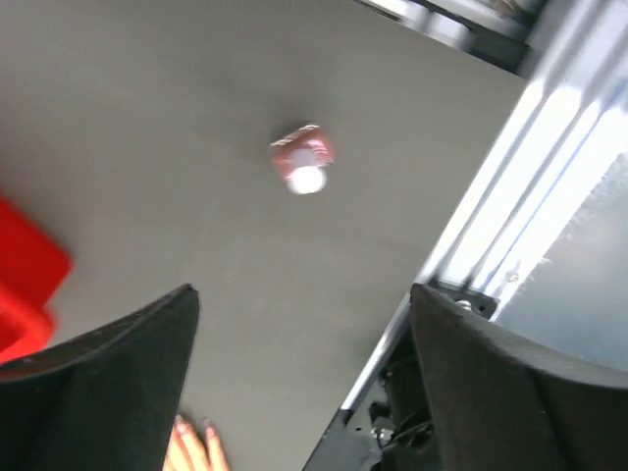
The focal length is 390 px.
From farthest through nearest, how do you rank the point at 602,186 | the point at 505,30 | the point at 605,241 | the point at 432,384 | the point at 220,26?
1. the point at 605,241
2. the point at 602,186
3. the point at 505,30
4. the point at 220,26
5. the point at 432,384

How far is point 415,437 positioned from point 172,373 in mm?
213

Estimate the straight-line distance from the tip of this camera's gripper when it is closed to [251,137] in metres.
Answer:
0.14

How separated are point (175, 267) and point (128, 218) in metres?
0.05

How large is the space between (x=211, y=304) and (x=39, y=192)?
147 mm

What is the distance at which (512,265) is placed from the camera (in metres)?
0.33

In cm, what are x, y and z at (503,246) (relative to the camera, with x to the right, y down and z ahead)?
(15.6, 0.7, 31.4)

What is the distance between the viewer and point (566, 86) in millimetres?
253

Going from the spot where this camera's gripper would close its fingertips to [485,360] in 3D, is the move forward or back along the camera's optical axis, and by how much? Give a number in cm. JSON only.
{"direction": "back", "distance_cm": 6.3}

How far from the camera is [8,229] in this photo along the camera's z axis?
0.812 ft

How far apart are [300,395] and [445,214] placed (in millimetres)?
230

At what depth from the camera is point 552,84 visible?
25.2cm

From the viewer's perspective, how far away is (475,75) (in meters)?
0.25

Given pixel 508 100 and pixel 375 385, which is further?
pixel 375 385

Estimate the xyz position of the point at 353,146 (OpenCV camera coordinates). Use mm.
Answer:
(27, -63, 264)

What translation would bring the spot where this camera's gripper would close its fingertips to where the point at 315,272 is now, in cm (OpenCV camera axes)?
(0.5, 0.7, 16.4)

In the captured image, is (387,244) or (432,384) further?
(387,244)

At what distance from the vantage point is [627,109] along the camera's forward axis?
0.26m

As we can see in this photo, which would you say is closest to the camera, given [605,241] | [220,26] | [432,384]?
[432,384]

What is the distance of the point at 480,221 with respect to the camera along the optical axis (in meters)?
0.30

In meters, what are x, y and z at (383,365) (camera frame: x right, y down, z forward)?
(0.064, 0.117, 0.355)

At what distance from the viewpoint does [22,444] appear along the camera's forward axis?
59 millimetres

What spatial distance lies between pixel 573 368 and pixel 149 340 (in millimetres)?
98

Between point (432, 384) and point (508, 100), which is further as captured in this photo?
point (508, 100)

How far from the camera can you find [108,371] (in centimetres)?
8.1

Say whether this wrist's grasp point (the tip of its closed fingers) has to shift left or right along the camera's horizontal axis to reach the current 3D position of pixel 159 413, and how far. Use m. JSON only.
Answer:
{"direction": "left", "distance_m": 0.040}

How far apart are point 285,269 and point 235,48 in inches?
6.36
